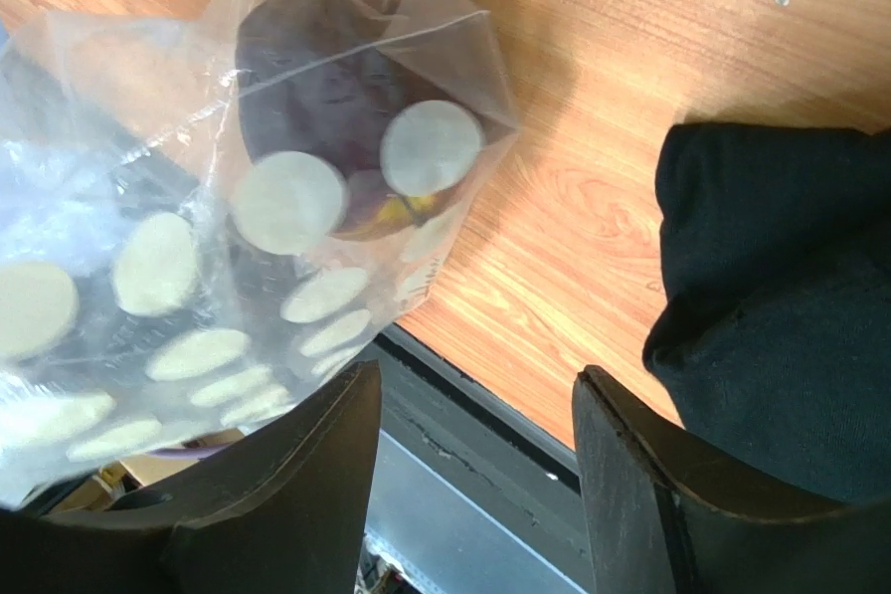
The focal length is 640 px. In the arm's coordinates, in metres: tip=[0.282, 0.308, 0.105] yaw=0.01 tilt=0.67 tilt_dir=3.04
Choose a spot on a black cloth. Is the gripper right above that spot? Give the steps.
Black cloth: pixel (883, 348)
Going straight down, the gripper lands at: (657, 184)
Offset right in the picture ≈ 0.075 m
Offset up in the picture ≈ -0.009 m
Picture right, in the arm's axes = (cos(yaw), sin(yaw)) = (cos(0.01), sin(0.01)) = (1.000, 0.010)
Picture up, in the arm's axes = (-sin(yaw), cos(yaw)) = (-0.010, 1.000)
Move = offset right × picture right + offset up × picture up = 0.075 × (1.000, 0.010) + (-0.009) × (-0.010, 1.000) = (0.075, -0.008) m
Target = tip + move = (0.282, 0.308) + (0.075, -0.008) = (0.357, 0.300) m
Length of the move = √(0.075² + (-0.008)²) = 0.075 m
Lined up (within 0.02 m)? 0.075 ≥ 0.02, so no
